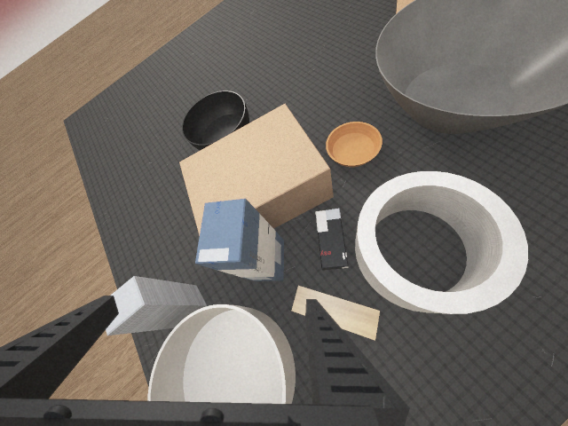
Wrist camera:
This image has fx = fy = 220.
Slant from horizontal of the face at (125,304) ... 0°
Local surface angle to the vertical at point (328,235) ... 90°
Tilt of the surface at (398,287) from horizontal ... 0°
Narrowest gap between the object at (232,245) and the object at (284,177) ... 4 mm
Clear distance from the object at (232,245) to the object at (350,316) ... 15 mm
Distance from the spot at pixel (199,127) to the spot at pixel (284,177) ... 185 mm
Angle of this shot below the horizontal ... 63°
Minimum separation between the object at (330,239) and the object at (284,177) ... 8 mm
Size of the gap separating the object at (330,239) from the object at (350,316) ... 20 mm
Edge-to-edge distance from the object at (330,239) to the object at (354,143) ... 47 mm
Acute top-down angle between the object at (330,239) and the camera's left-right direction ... 87°
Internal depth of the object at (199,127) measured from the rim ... 30 mm
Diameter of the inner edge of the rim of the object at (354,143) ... 53 mm
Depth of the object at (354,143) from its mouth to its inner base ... 10 mm
